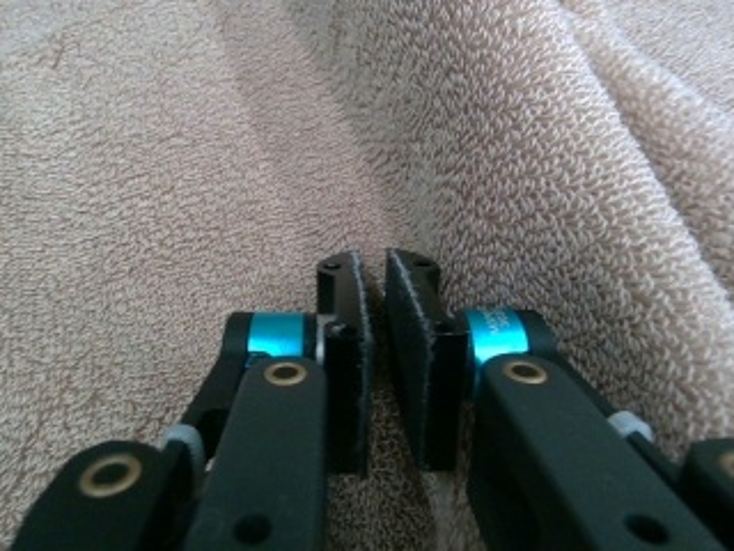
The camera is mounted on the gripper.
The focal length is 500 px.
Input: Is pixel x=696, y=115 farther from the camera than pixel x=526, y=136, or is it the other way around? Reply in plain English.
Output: Farther: pixel x=696, y=115
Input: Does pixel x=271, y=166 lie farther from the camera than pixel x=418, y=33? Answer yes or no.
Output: yes
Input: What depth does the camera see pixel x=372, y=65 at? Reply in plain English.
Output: Somewhere near 13.6 centimeters.
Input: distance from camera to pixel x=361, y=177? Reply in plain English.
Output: Its depth is about 13.7 centimeters.
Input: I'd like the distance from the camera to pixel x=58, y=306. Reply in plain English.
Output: Looks like 10.9 centimeters.
